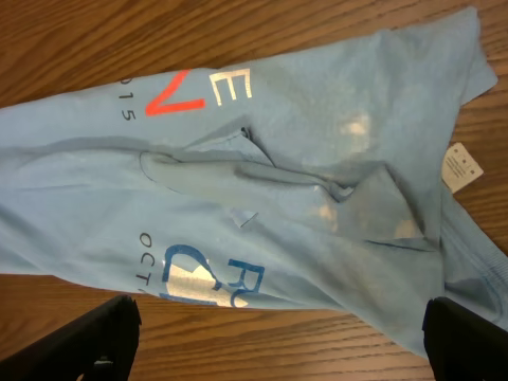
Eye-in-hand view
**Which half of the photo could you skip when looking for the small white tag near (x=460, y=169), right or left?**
Left.

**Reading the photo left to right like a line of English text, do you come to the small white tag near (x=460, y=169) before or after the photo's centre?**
After.

